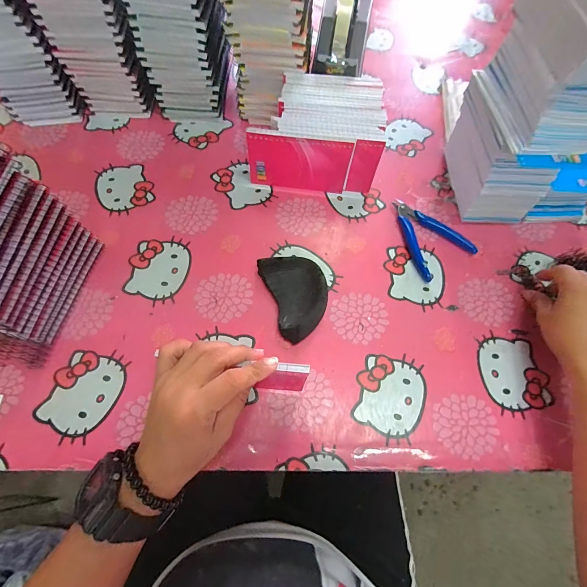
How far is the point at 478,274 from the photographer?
0.391 meters

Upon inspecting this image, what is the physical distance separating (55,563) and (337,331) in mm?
303

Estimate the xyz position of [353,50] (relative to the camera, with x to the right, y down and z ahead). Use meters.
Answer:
(0.090, -0.367, 0.465)

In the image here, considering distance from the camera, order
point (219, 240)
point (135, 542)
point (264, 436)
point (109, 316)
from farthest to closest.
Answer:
point (219, 240) > point (109, 316) > point (264, 436) > point (135, 542)

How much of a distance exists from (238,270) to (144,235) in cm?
13.1

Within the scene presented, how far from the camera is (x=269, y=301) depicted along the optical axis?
36.3cm

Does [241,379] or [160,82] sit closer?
[241,379]

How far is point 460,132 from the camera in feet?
1.393

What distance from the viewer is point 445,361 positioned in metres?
0.346

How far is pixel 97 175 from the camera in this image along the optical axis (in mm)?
431

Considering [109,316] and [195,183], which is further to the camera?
[195,183]

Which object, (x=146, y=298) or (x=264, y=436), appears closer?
(x=264, y=436)

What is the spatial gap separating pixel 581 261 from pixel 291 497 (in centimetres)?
50.4

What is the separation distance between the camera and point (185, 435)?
0.214 meters

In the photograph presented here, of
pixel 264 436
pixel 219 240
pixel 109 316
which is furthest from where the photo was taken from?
pixel 219 240

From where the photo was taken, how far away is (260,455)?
30.3cm

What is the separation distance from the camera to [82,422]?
30.6cm

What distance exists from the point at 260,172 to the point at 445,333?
0.314 meters

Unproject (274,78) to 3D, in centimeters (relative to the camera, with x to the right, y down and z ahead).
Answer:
(-2.6, -29.8, 42.6)

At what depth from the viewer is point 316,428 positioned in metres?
0.314

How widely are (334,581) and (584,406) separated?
0.924 ft

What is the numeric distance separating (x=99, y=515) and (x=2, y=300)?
0.197m

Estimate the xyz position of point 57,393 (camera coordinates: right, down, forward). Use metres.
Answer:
(-0.244, 0.103, 0.318)
